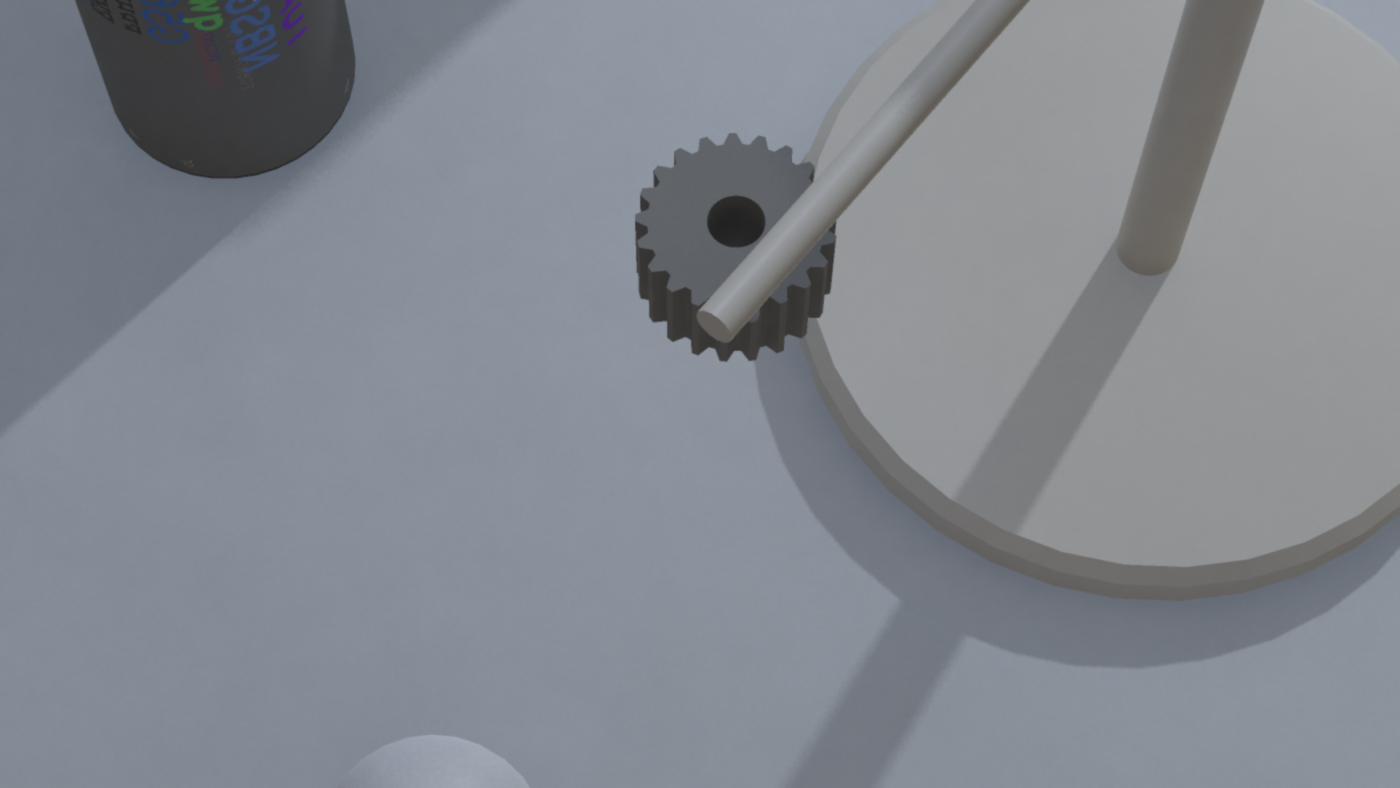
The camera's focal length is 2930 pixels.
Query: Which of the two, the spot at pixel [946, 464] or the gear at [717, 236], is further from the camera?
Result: the spot at pixel [946, 464]
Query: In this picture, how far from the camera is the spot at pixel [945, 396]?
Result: about 589 mm
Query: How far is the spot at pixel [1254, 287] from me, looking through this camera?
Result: about 599 mm
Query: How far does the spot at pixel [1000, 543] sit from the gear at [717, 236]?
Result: about 205 mm
